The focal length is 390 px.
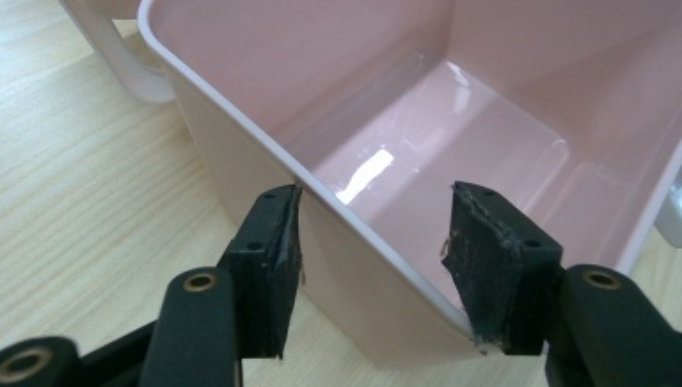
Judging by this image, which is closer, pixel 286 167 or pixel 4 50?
pixel 286 167

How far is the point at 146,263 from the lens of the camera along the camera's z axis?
0.680 ft

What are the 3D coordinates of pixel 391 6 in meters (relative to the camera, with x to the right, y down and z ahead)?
(0.032, -0.119, 0.241)

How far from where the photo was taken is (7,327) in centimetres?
18.7

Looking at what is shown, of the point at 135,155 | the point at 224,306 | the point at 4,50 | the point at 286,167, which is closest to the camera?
the point at 224,306

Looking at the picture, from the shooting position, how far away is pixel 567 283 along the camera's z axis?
6.5cm

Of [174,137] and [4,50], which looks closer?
[174,137]

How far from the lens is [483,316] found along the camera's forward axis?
0.261ft

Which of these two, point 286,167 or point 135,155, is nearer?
point 286,167

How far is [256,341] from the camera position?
0.071 meters

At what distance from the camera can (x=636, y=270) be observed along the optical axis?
0.757 feet

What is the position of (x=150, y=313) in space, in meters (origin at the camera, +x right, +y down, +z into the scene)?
(-0.096, 0.060, 0.195)

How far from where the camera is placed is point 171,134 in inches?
9.80

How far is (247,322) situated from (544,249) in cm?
5.4

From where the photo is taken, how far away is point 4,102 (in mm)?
249

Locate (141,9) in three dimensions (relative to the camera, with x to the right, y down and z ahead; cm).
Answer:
(-5.7, -5.3, 10.9)

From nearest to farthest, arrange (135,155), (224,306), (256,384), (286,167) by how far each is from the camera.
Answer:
(224,306) → (286,167) → (256,384) → (135,155)

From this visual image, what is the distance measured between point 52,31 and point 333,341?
0.300 meters

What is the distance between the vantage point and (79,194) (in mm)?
223

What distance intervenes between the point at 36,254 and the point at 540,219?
28.9 cm

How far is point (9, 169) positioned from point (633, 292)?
11.58 inches

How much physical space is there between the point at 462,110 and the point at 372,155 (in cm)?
8.1

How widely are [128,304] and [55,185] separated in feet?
0.292
